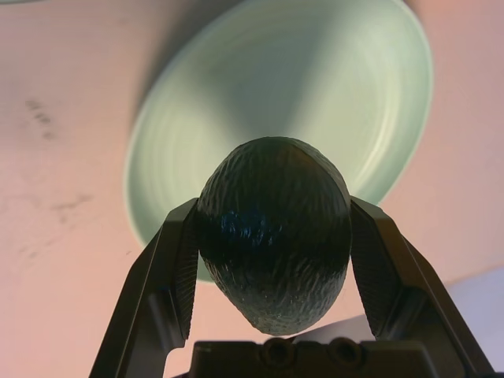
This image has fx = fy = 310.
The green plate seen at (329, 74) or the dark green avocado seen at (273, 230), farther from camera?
the green plate
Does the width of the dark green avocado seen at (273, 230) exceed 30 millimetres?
yes
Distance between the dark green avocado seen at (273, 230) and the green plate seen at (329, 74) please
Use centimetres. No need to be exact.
12 centimetres
